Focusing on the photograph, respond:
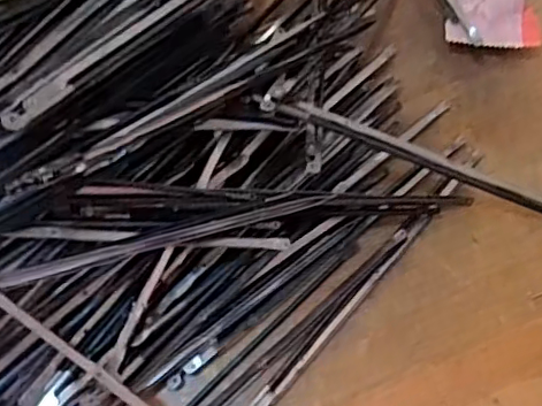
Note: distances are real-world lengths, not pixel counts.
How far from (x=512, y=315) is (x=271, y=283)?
4.57 inches

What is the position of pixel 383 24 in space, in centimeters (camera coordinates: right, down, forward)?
(6.6, -10.3, 38.3)

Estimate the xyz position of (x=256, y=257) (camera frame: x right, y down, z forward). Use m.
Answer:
(-0.006, 0.025, 0.302)

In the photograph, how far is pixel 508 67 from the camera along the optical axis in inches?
14.48

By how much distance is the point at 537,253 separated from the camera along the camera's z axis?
0.317m

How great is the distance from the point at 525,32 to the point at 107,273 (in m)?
0.256

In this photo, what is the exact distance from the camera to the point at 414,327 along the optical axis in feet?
0.989

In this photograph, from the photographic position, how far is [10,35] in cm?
27.4

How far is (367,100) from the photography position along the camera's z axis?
35.3 centimetres

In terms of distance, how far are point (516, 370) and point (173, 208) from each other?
0.170 meters

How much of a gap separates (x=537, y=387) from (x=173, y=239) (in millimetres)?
176

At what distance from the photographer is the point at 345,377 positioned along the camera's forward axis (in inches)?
11.42

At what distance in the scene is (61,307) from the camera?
27.9 cm

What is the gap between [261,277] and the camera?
0.304m

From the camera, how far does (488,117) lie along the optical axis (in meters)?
0.353

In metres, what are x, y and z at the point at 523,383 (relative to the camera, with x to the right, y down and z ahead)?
(0.116, 0.083, 0.288)

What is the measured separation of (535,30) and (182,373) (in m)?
0.263
